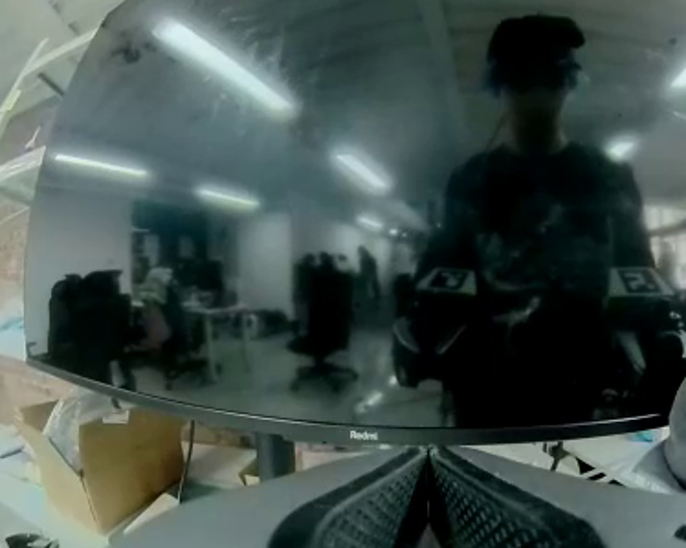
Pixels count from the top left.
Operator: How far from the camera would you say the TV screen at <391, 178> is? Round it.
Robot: I'd estimate 9 in.
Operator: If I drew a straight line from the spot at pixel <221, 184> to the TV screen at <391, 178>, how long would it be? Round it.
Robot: Around 7 in.
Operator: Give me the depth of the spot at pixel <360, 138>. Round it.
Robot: It's roughly 9 in from the lens.
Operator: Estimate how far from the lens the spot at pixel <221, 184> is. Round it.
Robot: It's roughly 11 in from the lens.
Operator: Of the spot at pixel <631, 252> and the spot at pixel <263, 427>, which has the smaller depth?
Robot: The spot at pixel <631, 252> is the nearer one.
